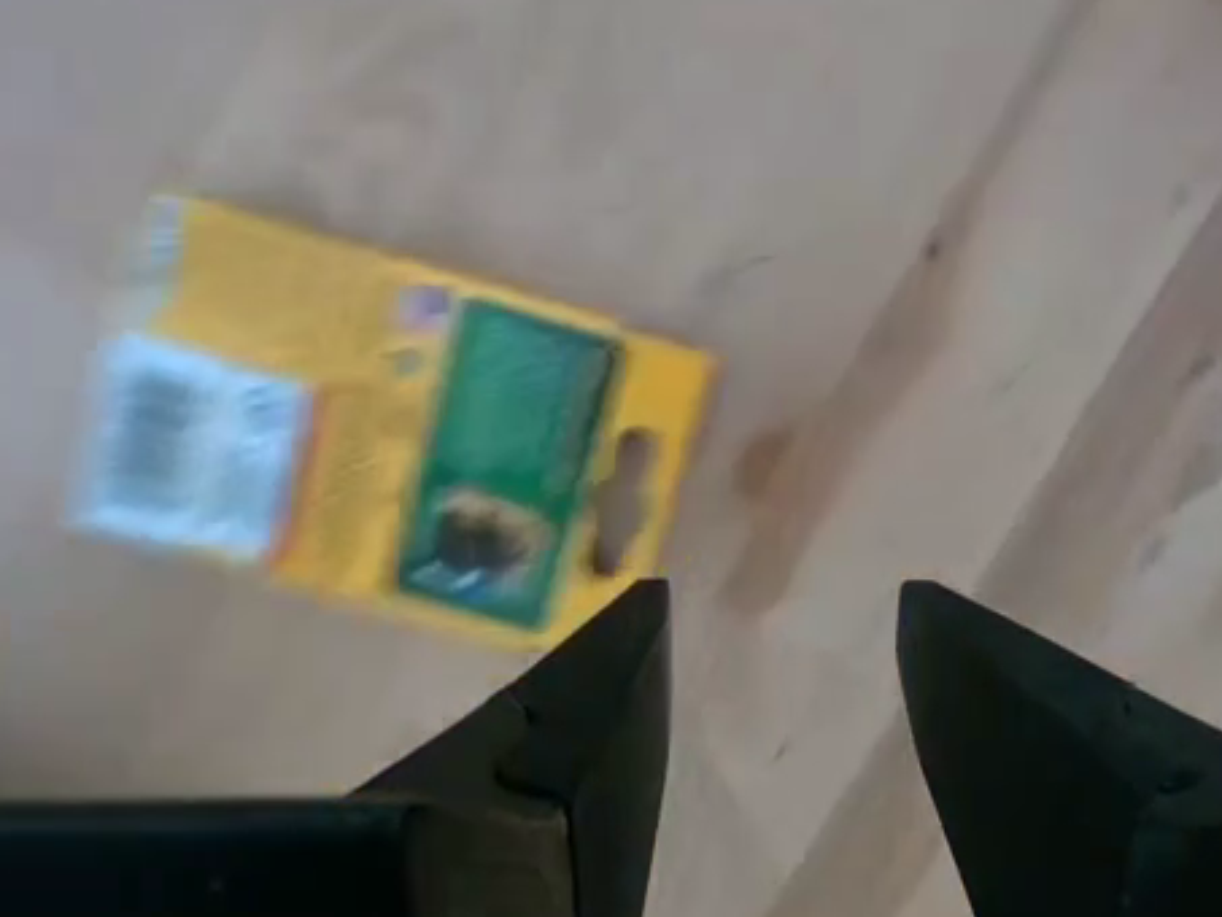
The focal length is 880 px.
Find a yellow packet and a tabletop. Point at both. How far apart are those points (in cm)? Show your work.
Yellow packet: pixel (392, 430), depth ~ 17.2 cm
Tabletop: pixel (972, 287), depth ~ 18.1 cm
Offset across the image ~ 12.1 cm
Depth offset = 18.1 - 17.2 = 0.9 cm
Straight-line distance = sqrt(offset across the image**2 + depth offset**2) = sqrt(12.1**2 + 0.9**2) = 12.1 cm
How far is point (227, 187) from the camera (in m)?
0.178
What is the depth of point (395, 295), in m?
0.169
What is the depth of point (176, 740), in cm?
19.7
